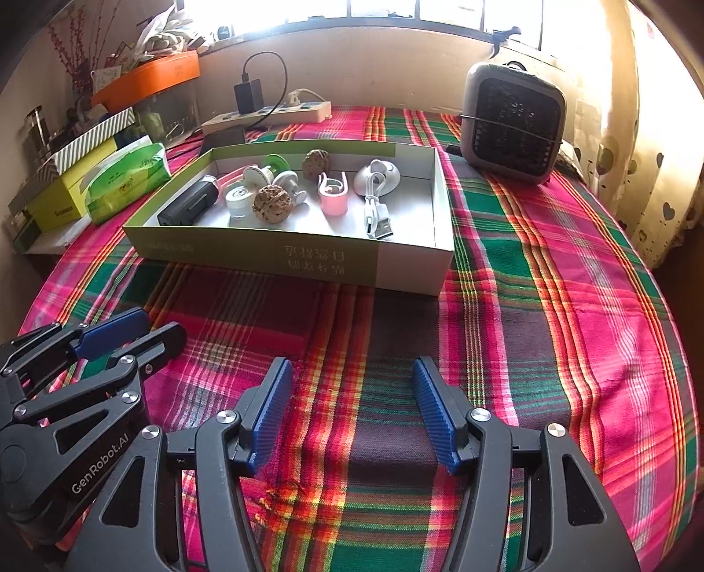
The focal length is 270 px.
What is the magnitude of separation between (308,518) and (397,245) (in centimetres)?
12.9

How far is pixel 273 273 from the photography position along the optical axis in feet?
0.530

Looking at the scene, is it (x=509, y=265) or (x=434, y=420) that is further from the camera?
(x=509, y=265)

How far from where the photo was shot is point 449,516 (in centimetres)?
7.9

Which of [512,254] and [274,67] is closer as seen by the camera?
[512,254]

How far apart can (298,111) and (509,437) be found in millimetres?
486

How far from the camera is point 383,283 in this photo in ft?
0.492

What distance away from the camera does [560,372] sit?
0.379 feet

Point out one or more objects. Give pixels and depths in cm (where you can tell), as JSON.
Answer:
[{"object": "white USB cable", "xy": [376, 216]}, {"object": "grey desk fan", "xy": [513, 119], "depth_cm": 20.0}]

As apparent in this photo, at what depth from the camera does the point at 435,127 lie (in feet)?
1.233

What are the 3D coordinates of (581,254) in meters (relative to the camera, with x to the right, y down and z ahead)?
(0.208, -0.037, 0.176)

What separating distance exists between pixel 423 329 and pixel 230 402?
106mm

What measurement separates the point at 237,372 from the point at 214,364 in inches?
0.60

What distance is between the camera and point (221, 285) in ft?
0.532

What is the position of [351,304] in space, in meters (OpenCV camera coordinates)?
(0.001, 0.005, 0.150)

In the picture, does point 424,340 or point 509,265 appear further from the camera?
point 509,265

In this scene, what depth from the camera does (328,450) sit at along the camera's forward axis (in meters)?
0.101

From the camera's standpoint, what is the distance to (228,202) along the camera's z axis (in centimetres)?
19.3
